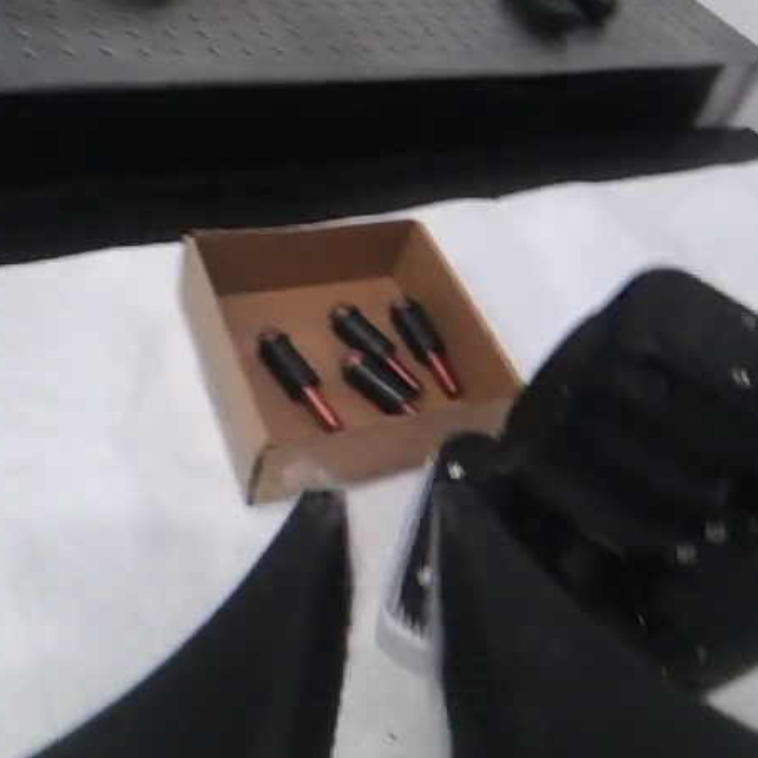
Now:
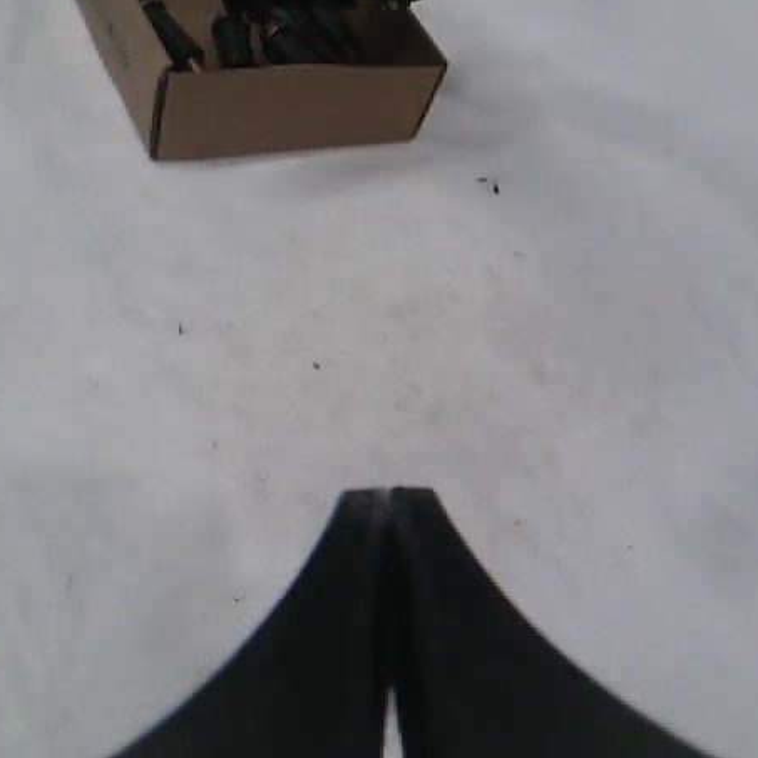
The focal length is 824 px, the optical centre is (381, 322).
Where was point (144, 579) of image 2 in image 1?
out of view
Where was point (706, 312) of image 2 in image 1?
out of view
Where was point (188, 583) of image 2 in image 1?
out of view
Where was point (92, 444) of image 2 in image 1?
out of view
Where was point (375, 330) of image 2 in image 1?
out of view
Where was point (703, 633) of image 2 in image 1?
out of view
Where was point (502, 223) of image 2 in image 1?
hidden
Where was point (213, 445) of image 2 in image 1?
out of view
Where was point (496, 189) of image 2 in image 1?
hidden
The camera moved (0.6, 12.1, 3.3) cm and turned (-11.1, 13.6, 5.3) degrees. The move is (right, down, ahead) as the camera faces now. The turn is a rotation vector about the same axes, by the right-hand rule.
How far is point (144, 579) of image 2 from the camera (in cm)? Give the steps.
Match in image 1: out of view, so can't triangulate
Depth by eye ≈ 26.4 cm
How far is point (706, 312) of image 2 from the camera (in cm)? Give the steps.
Match in image 1: out of view, so can't triangulate
Depth by eye ≈ 45.2 cm
